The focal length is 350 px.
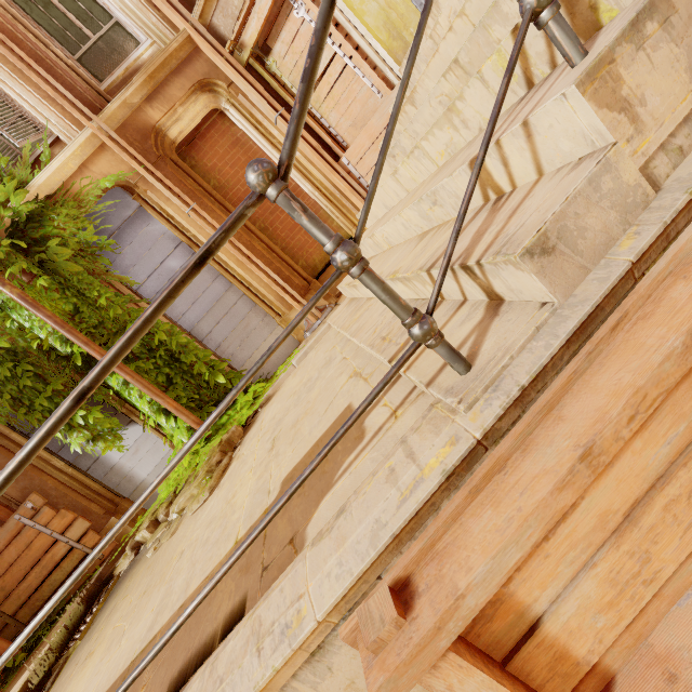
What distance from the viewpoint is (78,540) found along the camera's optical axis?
19.7ft

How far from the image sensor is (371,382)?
2381mm

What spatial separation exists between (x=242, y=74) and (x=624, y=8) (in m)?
6.18

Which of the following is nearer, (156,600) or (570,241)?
(570,241)

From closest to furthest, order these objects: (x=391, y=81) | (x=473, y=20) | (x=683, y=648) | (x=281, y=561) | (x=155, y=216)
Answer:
(x=683, y=648), (x=281, y=561), (x=473, y=20), (x=391, y=81), (x=155, y=216)

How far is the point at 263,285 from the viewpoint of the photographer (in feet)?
20.3

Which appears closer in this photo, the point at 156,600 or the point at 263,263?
the point at 156,600

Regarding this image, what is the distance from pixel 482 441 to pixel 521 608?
0.51 metres

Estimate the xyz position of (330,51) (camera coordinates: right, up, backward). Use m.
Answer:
(-0.25, 4.70, -5.52)

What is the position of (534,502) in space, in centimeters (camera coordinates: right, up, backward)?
(45, -37, -83)

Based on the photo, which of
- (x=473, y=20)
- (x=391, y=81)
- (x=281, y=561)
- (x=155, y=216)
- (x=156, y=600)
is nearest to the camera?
(x=281, y=561)

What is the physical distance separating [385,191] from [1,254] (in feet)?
18.2

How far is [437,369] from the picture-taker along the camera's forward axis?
1.45 meters

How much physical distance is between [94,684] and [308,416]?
2505 millimetres

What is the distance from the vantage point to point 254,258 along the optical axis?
19.4 feet

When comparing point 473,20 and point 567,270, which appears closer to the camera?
point 567,270

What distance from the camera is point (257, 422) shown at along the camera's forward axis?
4.74 metres

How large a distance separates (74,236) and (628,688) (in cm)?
740

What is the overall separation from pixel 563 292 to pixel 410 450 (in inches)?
29.1

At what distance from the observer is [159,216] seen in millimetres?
5883

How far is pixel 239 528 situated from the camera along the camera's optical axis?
2451mm

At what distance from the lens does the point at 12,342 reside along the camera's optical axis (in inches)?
207

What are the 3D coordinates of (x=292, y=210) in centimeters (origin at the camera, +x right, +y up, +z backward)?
(-17, 42, -108)
